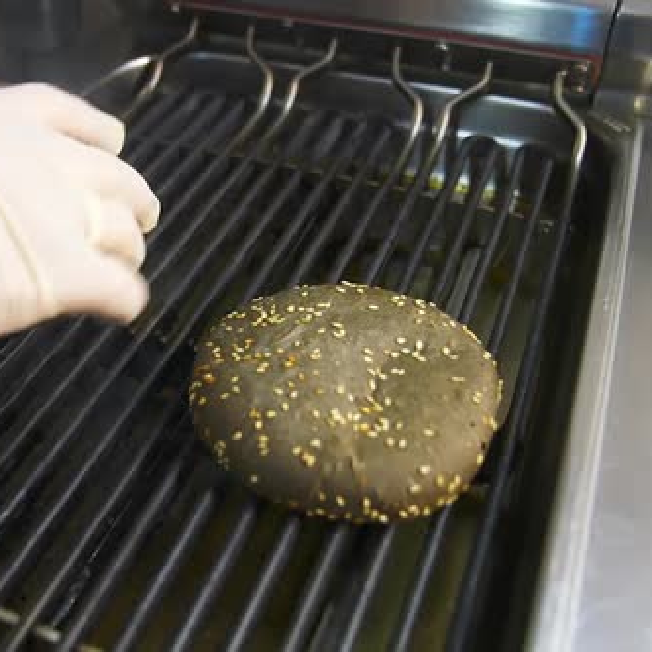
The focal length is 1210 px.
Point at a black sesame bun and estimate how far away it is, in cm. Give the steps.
Location: (346, 401)
Opposite edges: (193, 378), (495, 425)
Size in pixels = sqrt((495 - 193)**2 + (425 - 378)**2) = 306 px
Actual size ~ 10.8 cm
Distance = focal length * actual size / size in pixels = 1210 * 10.8 / 306 = 42.7 cm
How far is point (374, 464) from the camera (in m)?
0.41
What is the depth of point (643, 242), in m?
0.50
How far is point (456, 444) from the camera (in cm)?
41.6
